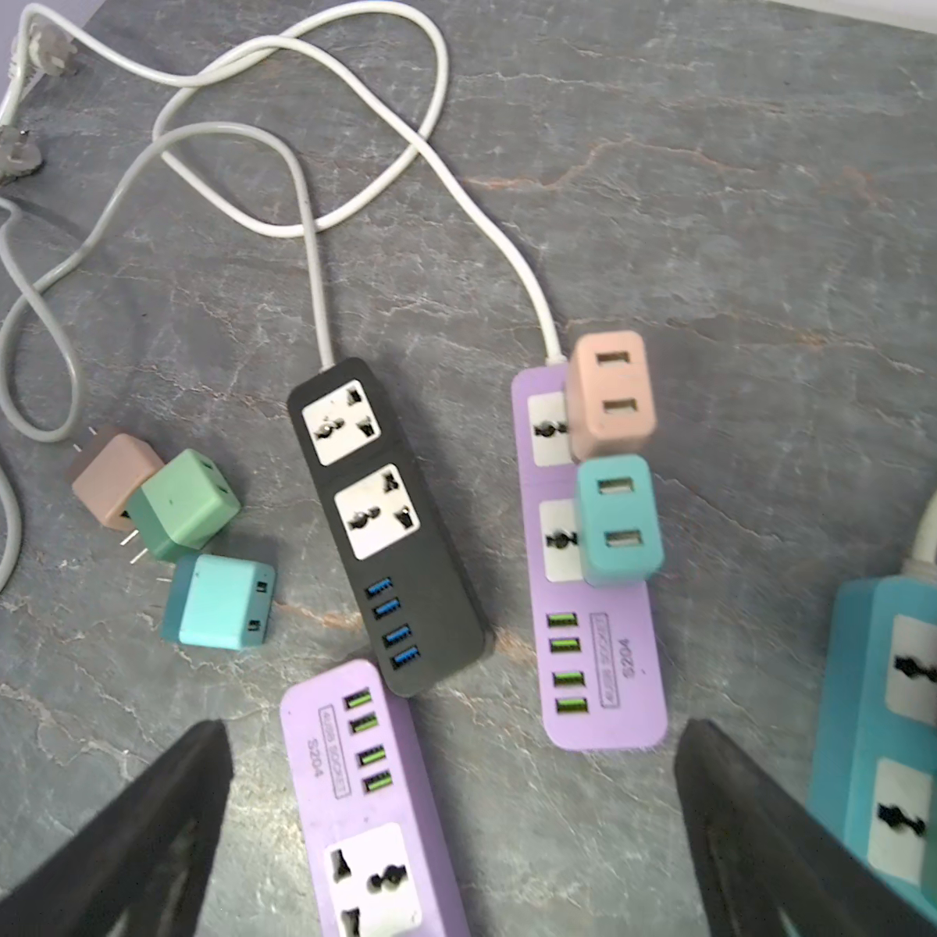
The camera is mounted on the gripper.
**Question:** Is the teal plug near column 221, row 590 still farther away than 30 centimeters along the line the tool tip is pointing? Yes or no?
**Answer:** no

**Question:** If I wanted my jaws lined up with the black power strip near column 419, row 607, how far would I slide sideways?
**Answer:** It's 1.1 centimeters to the left.

**Question:** Which way should I jog the tool to line it up with the teal plug near column 221, row 590, left or right?
**Answer:** The answer is left.

**Question:** What is the depth gap between the gripper fingertips and the black power strip near column 419, row 607, along the approach direction only?
**Answer:** Something like 12.2 centimeters.

